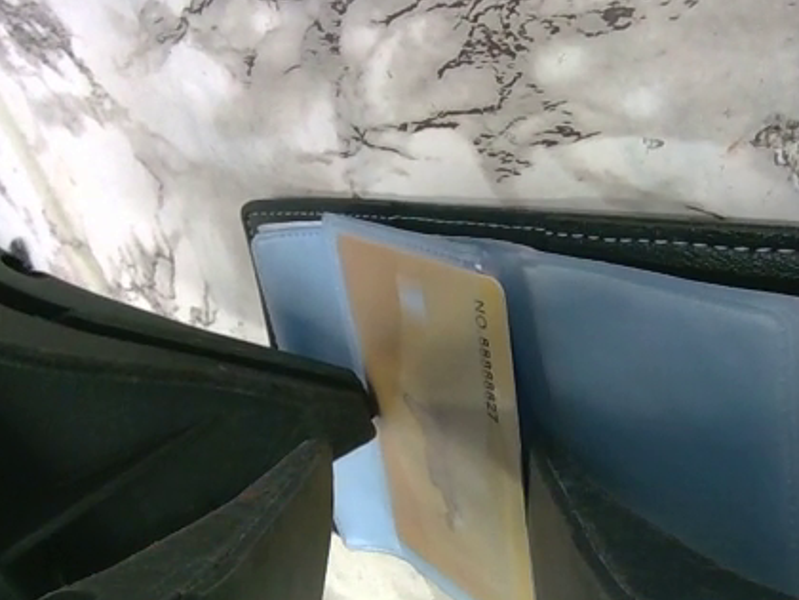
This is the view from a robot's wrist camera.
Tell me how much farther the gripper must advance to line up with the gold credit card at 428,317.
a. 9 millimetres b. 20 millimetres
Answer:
b
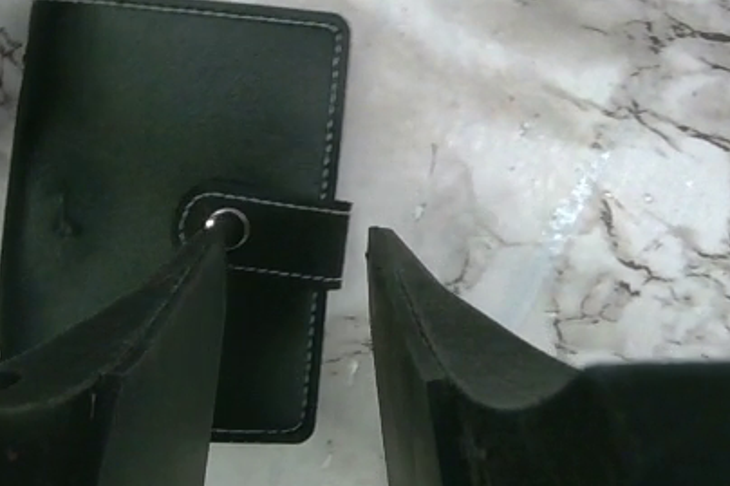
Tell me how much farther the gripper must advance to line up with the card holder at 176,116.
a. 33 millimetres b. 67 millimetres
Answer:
a
